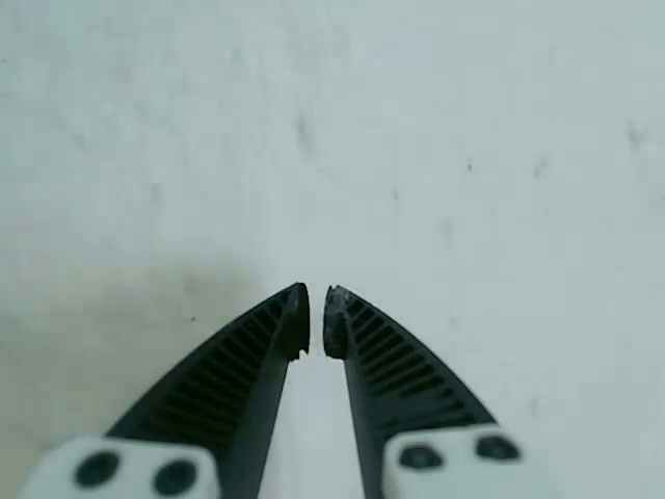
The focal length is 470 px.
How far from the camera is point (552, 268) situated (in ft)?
0.614

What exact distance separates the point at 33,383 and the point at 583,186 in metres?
0.208

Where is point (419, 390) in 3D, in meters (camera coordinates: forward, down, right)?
(0.091, 0.029, 0.018)

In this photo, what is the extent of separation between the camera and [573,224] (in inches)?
7.63

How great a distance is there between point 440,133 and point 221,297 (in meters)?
0.101

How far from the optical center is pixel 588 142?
0.203m

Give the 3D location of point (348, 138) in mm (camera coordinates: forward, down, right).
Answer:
(166, -36, 8)

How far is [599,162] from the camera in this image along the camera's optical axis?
203 mm

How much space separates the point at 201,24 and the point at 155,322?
0.096 meters

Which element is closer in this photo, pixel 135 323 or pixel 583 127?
pixel 135 323

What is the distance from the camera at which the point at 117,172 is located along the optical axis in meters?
0.139

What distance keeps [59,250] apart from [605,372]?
20.0 cm

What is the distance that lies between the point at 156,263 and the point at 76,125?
0.151ft

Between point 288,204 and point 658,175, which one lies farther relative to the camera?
point 658,175

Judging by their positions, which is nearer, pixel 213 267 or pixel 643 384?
pixel 213 267

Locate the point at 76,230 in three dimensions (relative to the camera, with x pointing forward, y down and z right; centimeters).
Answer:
(13.4, -0.3, -7.1)

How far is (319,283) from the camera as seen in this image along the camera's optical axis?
15.5 centimetres

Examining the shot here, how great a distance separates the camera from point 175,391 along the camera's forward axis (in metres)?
0.091

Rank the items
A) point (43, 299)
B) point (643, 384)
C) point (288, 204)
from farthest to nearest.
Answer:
point (643, 384) → point (288, 204) → point (43, 299)

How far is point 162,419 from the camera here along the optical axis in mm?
85

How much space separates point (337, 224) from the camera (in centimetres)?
16.0

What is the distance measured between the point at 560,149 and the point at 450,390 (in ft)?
0.477

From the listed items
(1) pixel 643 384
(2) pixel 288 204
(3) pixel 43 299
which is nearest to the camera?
(3) pixel 43 299
